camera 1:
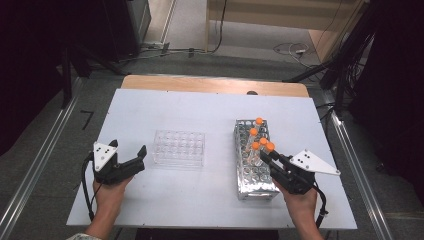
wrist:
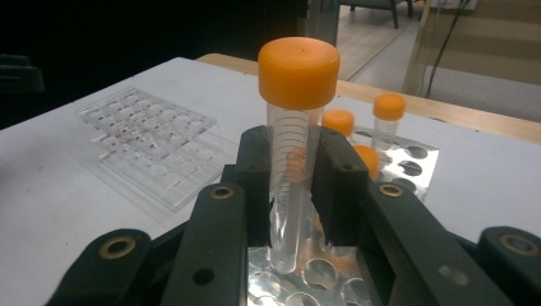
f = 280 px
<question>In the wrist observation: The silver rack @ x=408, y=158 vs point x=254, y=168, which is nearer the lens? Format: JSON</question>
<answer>{"answer": "point x=254, y=168"}</answer>
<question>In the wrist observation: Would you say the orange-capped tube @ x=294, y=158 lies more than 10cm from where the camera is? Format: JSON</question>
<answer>{"answer": false}</answer>
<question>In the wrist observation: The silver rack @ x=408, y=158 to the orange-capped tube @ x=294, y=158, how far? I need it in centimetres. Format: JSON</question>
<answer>{"answer_cm": 18.0}</answer>
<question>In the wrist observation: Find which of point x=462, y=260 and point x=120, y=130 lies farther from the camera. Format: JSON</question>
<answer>{"answer": "point x=120, y=130"}</answer>
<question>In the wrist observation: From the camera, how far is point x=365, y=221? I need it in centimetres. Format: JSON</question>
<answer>{"answer_cm": 7.6}</answer>
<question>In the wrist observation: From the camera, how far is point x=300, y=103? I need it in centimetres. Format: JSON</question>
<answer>{"answer_cm": 6.9}</answer>
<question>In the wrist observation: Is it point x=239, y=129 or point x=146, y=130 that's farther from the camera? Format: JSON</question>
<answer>{"answer": "point x=239, y=129"}</answer>
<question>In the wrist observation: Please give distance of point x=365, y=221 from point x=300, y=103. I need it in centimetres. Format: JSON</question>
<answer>{"answer_cm": 3.7}</answer>
